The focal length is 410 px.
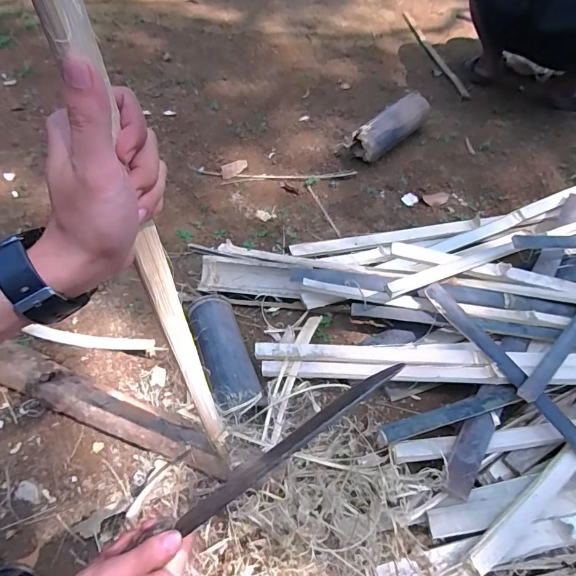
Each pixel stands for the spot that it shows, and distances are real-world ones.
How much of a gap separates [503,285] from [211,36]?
1576 millimetres

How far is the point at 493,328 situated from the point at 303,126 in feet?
2.936

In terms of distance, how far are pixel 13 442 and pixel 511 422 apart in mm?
844

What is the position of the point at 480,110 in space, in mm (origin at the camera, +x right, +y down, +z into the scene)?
(691, -638, 1456)

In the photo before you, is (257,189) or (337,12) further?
(337,12)

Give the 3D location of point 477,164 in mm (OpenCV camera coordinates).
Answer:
(587, -381, 1253)

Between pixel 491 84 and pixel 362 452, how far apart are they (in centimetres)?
150.2

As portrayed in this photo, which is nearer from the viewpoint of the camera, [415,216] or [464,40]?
[415,216]

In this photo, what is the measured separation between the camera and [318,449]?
70.6cm

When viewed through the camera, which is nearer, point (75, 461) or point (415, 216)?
point (75, 461)

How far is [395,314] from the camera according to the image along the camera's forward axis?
31.55 inches

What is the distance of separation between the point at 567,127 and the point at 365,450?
1.429m

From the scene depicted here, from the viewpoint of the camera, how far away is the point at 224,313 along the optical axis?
79.8cm

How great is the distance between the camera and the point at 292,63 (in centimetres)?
161.8

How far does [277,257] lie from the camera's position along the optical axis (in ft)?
3.118

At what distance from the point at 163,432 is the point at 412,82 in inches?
59.48

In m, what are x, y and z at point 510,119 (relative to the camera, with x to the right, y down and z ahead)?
(0.787, -0.595, 1.433)

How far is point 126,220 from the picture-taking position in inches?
9.09

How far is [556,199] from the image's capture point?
1.085 metres

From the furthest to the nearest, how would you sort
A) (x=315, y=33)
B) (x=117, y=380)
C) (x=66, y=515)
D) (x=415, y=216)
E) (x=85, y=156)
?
(x=315, y=33)
(x=415, y=216)
(x=117, y=380)
(x=66, y=515)
(x=85, y=156)

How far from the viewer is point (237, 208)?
42.84 inches

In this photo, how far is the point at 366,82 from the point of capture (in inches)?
60.27

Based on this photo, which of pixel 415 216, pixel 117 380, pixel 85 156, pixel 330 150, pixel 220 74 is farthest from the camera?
pixel 220 74
